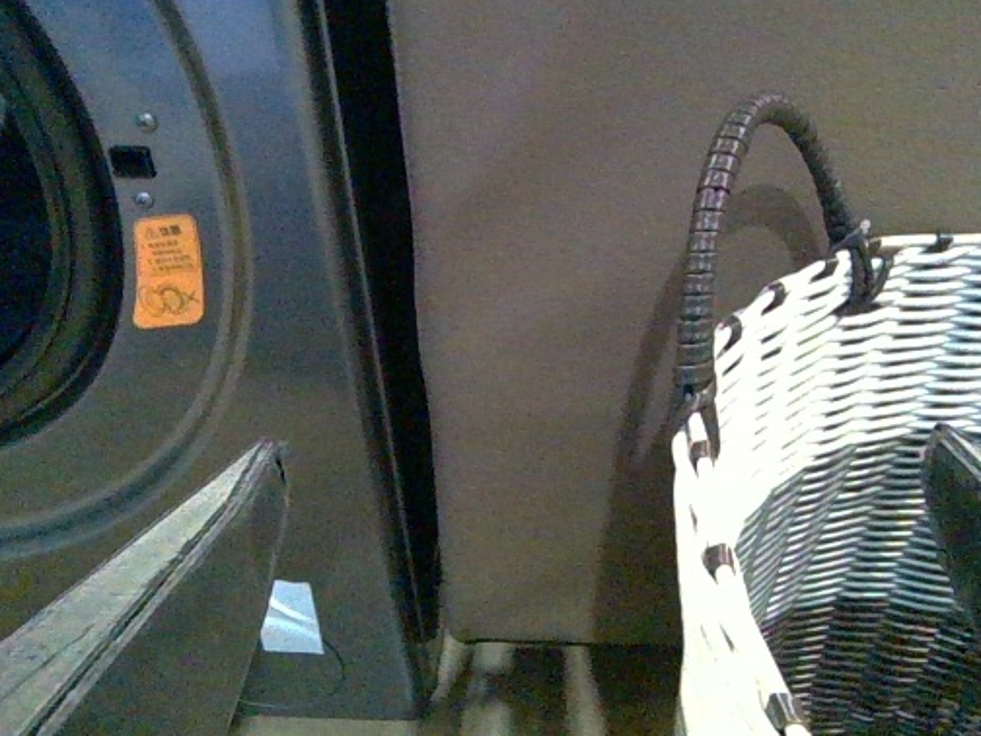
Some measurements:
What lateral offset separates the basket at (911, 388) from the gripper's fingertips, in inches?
right by 7.5
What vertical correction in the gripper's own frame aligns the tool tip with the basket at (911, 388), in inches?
down by 6.9
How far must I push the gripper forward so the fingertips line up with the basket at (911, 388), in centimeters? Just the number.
23.6
